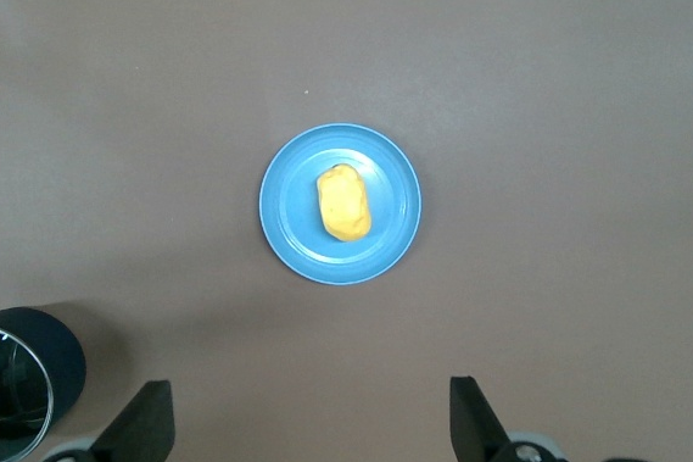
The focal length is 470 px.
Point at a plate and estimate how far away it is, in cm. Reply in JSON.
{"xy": [324, 260], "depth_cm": 59.3}
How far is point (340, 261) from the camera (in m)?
0.593
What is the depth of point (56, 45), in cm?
56.6
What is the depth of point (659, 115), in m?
0.601
